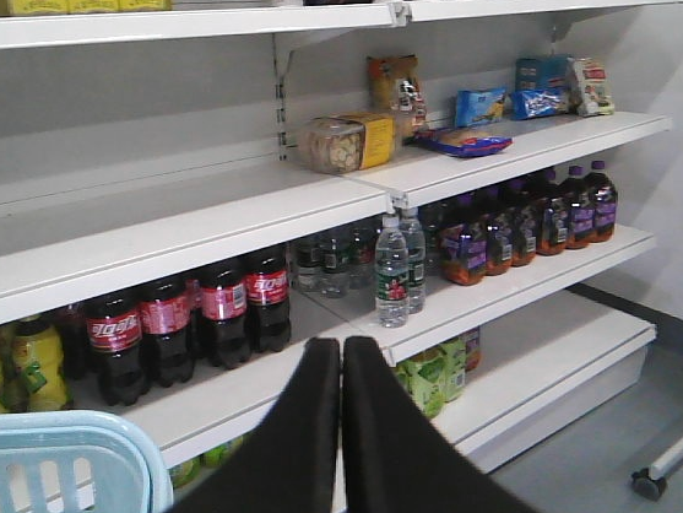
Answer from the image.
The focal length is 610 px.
Measured in 3D, the distance from point 33,397 to the basket at 58,427 is 0.66 metres.
Measured in 3D, the distance from point 607,312 to point 177,87 is 1.30 metres.
Measured in 3D, the distance from point 597,198 to point 489,131 is 0.31 metres.
